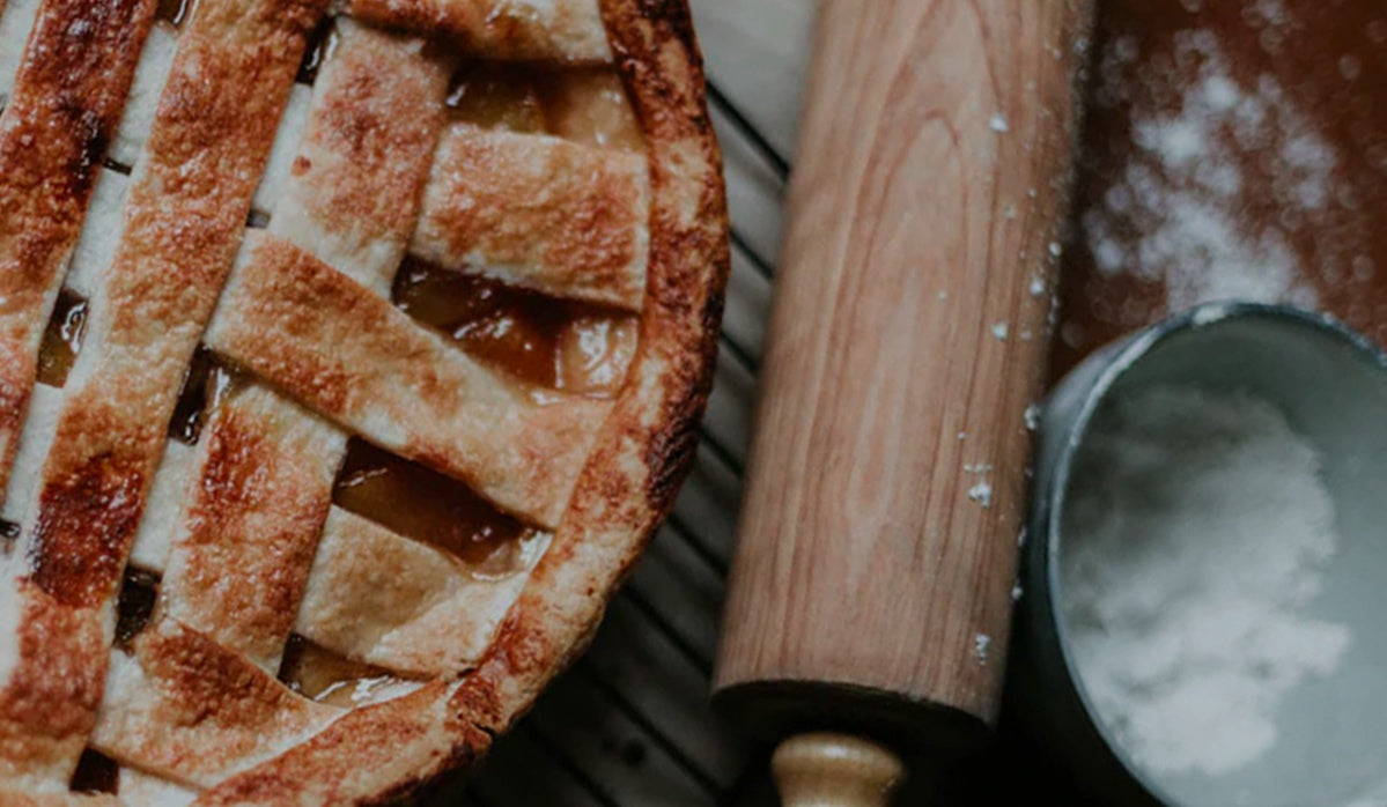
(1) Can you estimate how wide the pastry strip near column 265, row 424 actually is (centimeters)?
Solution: 2.4 cm.
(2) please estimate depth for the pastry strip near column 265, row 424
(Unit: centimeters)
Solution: 53.7 cm.
